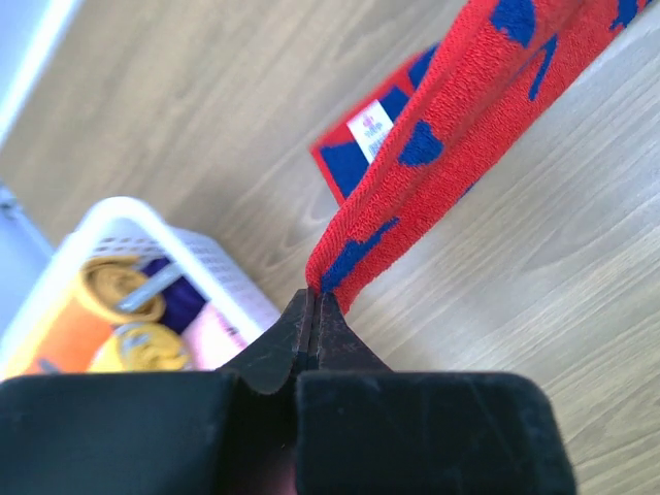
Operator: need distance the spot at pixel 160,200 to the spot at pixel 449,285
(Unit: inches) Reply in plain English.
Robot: Approximately 11.1 inches.
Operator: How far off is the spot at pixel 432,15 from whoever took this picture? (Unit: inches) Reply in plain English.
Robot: The spot at pixel 432,15 sits about 11.5 inches away.
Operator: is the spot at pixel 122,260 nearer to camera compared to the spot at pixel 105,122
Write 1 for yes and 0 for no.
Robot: 1
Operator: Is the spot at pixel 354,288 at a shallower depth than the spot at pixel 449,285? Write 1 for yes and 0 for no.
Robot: 1
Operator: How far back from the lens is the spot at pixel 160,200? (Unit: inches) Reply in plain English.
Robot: Maybe 15.5 inches.
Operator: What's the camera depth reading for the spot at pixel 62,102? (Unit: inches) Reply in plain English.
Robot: The depth is 16.2 inches.
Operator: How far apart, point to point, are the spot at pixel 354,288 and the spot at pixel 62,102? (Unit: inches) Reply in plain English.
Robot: Best guess: 16.5 inches.
